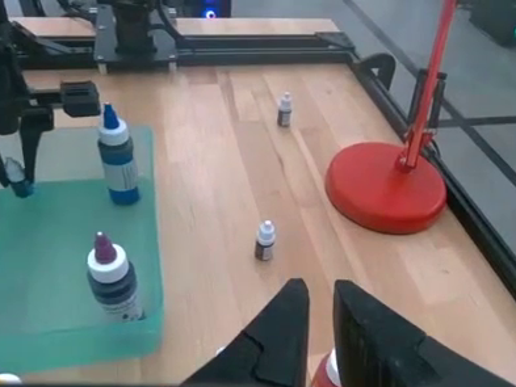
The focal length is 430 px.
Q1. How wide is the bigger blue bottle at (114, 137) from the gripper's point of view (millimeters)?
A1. 31

